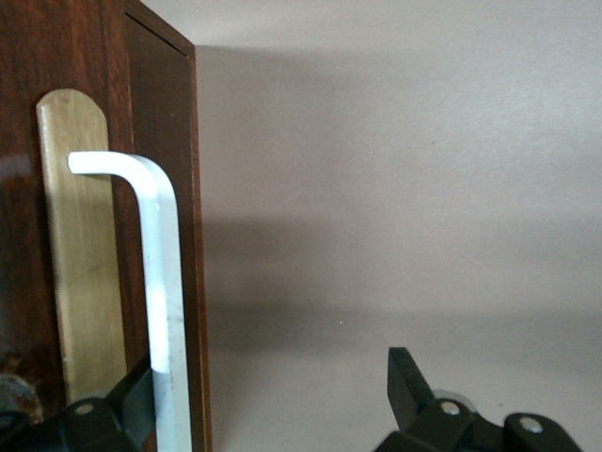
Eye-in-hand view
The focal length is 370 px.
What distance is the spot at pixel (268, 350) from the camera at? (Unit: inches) Estimated at 11.2 inches.
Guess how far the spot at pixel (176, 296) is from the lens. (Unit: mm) Somewhere near 124 millimetres.
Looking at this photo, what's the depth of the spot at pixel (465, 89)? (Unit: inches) That's 9.3 inches.
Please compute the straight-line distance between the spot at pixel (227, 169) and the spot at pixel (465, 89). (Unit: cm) Somewhere around 17.3 centimetres.
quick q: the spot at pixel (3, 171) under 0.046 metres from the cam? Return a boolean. False
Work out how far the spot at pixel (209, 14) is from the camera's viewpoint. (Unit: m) Around 0.259 metres.
